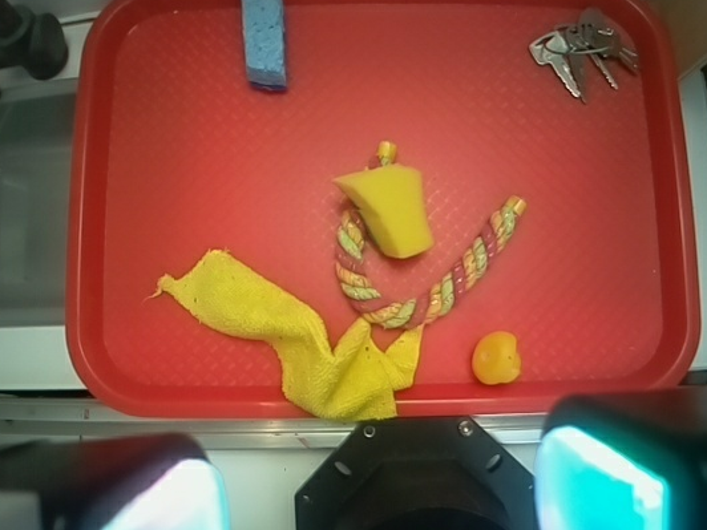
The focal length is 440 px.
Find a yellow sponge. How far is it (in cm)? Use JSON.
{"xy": [388, 209], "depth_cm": 25.0}
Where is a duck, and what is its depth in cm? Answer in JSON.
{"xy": [497, 360], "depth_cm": 27.3}
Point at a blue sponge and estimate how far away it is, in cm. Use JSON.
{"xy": [262, 36], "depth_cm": 27.7}
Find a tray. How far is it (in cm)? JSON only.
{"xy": [165, 154], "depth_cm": 28.8}
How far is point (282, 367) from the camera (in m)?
0.278
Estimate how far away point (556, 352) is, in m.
0.290
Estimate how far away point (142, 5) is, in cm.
28.9
